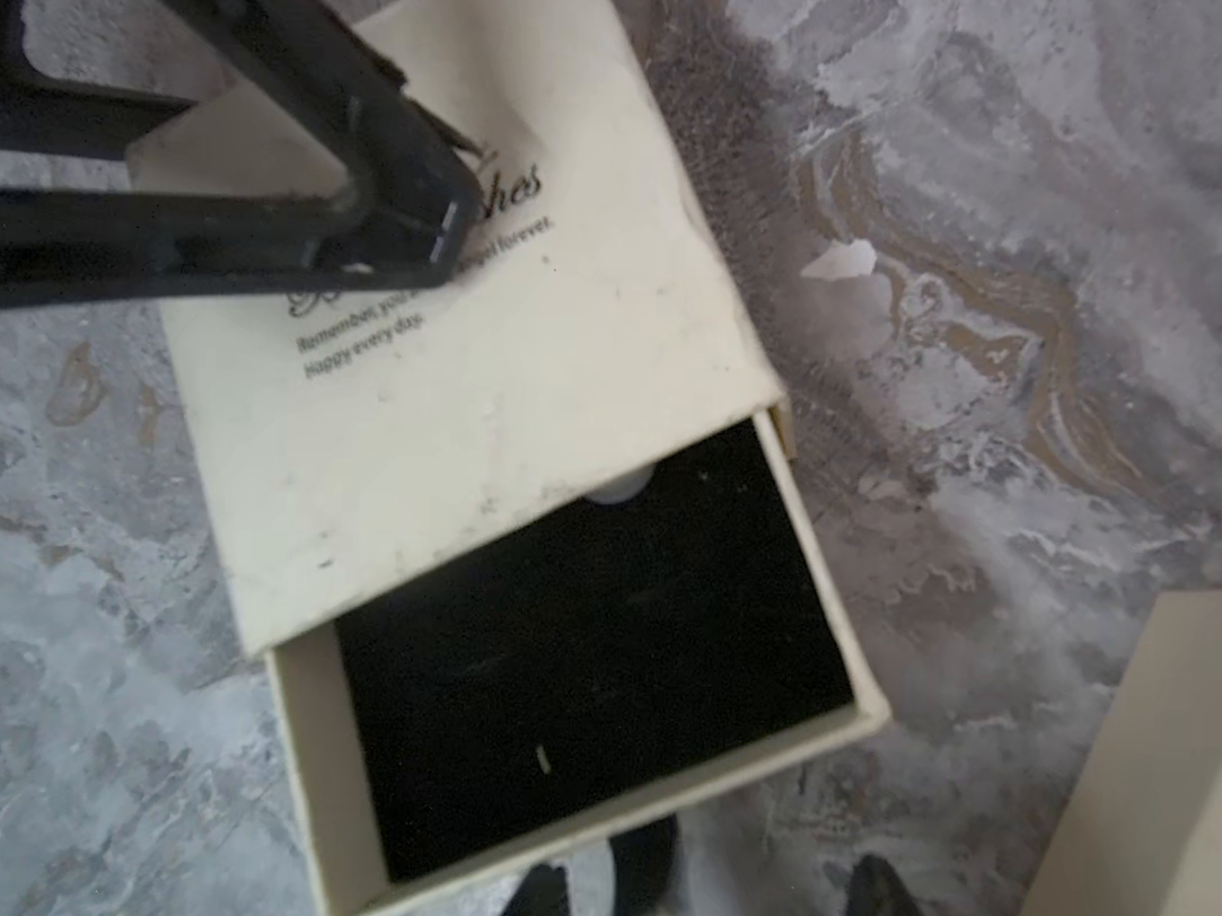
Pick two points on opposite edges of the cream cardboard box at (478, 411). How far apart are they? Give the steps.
Actual span: about 8.2 cm
Edges: (210, 512), (745, 312)
Span in pixels = sqrt((745 - 210)^2 + (512 - 312)^2) = 571 px
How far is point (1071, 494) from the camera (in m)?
0.123
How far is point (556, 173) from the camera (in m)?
0.110
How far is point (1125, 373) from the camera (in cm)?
12.4
